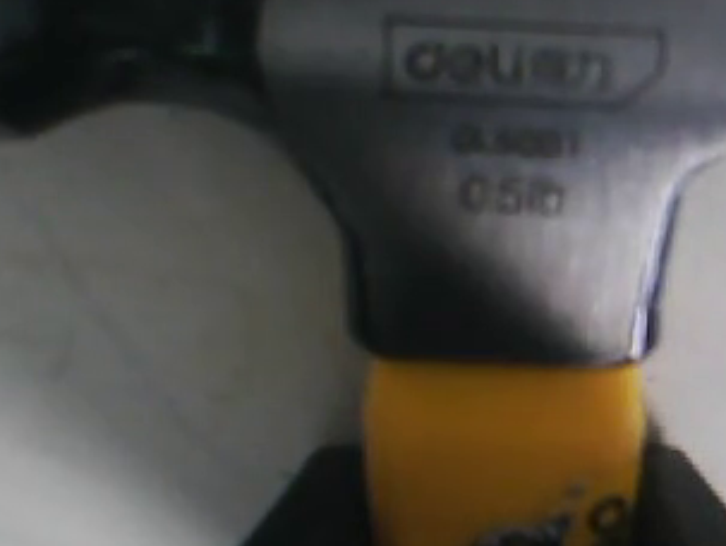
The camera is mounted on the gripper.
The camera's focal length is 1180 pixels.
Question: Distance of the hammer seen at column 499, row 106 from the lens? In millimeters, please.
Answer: 79

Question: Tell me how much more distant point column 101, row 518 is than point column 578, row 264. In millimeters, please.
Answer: 41

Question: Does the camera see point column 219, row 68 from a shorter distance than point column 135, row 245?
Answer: Yes

